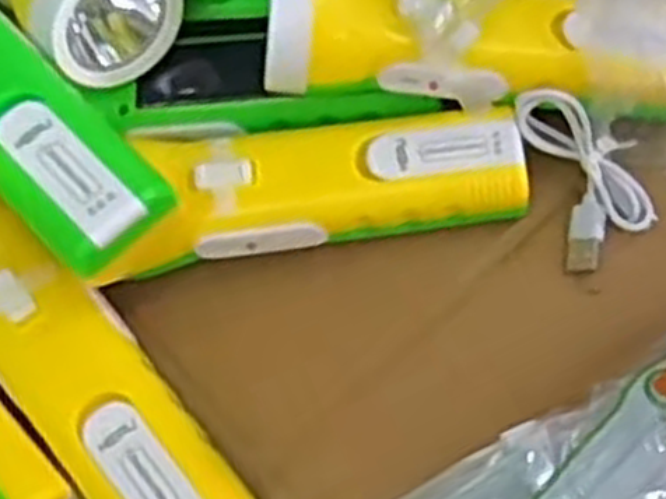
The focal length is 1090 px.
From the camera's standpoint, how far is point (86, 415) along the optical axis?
39.1 cm

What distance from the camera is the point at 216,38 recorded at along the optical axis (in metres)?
0.446

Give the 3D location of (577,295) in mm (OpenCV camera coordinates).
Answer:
(93, 18, 407)

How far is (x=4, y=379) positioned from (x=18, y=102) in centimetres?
9.6

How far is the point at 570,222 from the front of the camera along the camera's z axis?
1.356ft

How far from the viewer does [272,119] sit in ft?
1.440

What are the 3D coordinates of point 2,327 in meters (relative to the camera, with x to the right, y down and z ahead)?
(-0.111, 0.027, 0.407)

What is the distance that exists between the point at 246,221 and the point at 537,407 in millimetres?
127

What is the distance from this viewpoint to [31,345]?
15.86 inches

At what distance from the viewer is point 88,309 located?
40.8 centimetres

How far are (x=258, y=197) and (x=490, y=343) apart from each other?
101 mm

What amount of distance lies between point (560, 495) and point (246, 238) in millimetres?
151

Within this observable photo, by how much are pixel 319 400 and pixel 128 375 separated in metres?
0.067

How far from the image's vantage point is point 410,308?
411mm

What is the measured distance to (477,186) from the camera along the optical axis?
40.4 centimetres

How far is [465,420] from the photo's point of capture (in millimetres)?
395

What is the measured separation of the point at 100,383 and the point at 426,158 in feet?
0.453

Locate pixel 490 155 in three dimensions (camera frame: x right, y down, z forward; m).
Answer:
(0.059, -0.035, 0.403)
